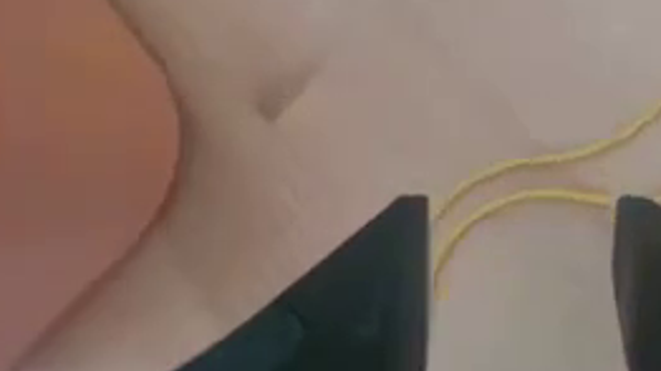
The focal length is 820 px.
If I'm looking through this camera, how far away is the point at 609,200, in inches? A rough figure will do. 7
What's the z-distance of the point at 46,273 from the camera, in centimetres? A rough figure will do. 20
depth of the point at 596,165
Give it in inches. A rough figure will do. 7
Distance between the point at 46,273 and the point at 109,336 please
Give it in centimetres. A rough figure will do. 5
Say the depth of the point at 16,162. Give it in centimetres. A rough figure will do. 16
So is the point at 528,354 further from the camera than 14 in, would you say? no
